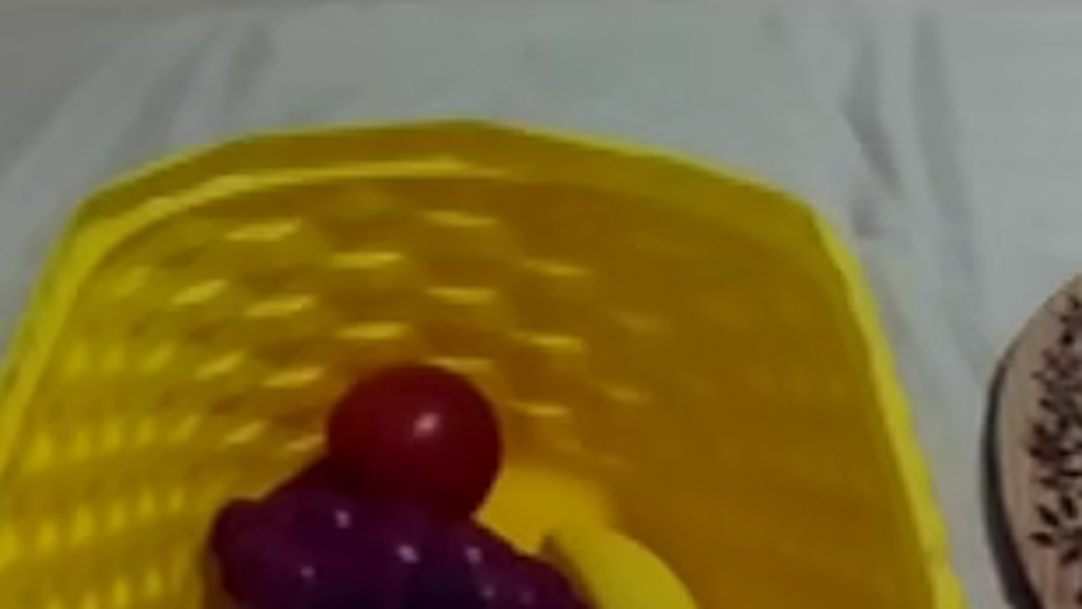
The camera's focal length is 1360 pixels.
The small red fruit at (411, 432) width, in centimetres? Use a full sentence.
Edge to edge, the small red fruit at (411, 432) spans 4.5 cm.
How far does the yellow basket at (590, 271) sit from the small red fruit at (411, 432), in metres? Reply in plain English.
Straight-line distance, the small red fruit at (411, 432) to the yellow basket at (590, 271): 0.067 m.
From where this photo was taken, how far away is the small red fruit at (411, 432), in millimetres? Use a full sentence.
Relative to the camera, the small red fruit at (411, 432) sits at a depth of 356 mm.
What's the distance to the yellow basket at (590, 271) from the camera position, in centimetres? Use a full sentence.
The camera is separated from the yellow basket at (590, 271) by 36.9 cm.
